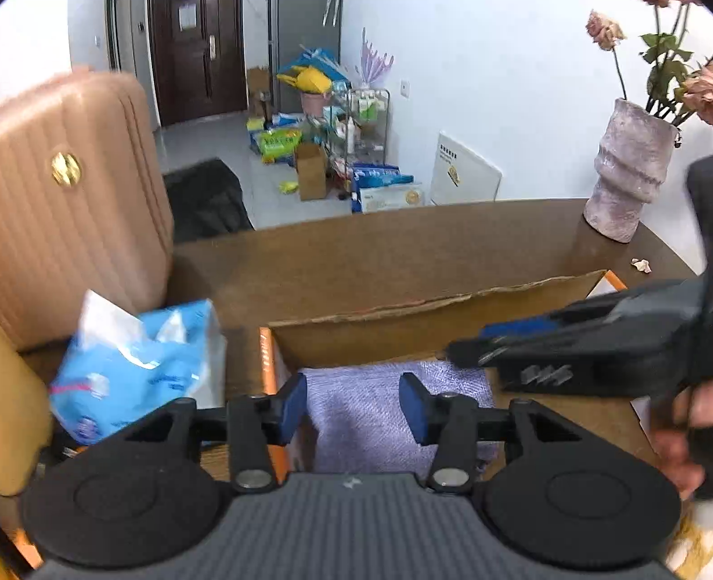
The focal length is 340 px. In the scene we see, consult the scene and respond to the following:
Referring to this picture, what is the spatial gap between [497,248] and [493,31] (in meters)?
0.970

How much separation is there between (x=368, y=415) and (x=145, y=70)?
4465mm

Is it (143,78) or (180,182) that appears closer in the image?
(180,182)

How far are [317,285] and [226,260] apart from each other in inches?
4.56

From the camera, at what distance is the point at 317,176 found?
75.32 inches

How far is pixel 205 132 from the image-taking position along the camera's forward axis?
320.7 centimetres

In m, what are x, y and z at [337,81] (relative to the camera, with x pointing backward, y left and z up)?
(-1.941, 0.124, 1.396)

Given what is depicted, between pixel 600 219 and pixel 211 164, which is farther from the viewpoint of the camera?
pixel 211 164

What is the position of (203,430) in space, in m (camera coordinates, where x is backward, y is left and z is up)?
(-0.086, 0.045, -0.041)

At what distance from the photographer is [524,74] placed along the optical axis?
787 mm

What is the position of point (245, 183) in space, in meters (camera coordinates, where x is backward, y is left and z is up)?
(-2.185, 0.775, 0.743)

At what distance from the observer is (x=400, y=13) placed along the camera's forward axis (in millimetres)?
1306

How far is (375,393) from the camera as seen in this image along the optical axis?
0.212m

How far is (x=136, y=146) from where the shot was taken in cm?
22.6

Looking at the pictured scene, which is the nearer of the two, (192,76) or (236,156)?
(236,156)

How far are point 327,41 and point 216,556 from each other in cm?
295.5

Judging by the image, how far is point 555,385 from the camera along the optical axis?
0.117 m

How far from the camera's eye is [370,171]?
175.8 cm

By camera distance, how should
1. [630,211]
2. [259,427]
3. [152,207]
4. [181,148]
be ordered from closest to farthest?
1. [259,427]
2. [152,207]
3. [630,211]
4. [181,148]

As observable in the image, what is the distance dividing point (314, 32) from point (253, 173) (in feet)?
4.171

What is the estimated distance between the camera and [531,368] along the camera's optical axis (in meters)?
0.123

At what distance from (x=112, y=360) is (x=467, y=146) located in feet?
4.262

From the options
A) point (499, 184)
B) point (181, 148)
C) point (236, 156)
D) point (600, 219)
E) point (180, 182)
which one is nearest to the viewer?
point (600, 219)
